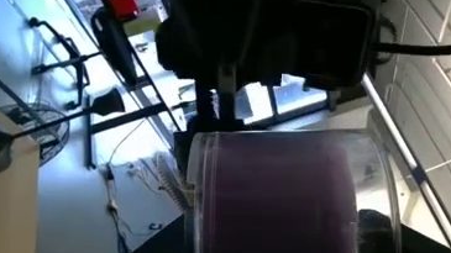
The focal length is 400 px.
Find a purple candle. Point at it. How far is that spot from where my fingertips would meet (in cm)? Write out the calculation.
Where the fingertips would meet: pixel (288, 224), depth ≈ 10.9 cm
Purple candle: pixel (279, 209), depth ≈ 8.0 cm
Forward = object depth - fingertip depth = 8.0 - 10.9 = -2.9 cm
Right of the fingertips ≈ -0.4 cm
Down from the fingertips ≈ -0.8 cm
Total distance = √(forward² + right² + down²) = √((-2.9)² + (-0.4)² + (-0.8)²) = 3.0 cm
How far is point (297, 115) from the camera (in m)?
5.42
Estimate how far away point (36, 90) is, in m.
2.71
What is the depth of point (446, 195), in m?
4.22
